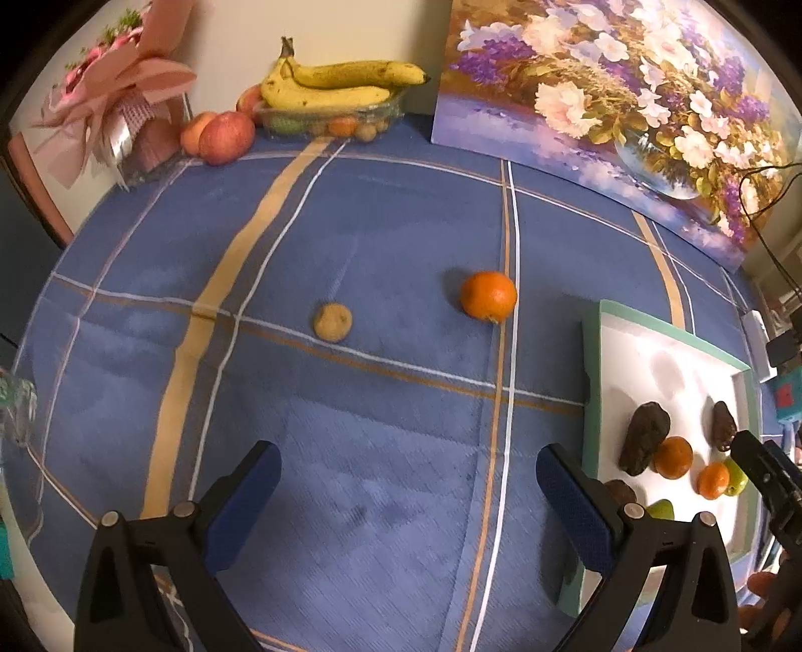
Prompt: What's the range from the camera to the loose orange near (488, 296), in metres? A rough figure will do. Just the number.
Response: 0.19

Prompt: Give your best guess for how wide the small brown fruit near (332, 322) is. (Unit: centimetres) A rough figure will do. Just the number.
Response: 3

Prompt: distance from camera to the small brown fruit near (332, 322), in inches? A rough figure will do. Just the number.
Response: 8

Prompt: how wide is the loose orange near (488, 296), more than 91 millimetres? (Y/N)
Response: N

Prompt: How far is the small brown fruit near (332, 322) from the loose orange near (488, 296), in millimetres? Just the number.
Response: 102

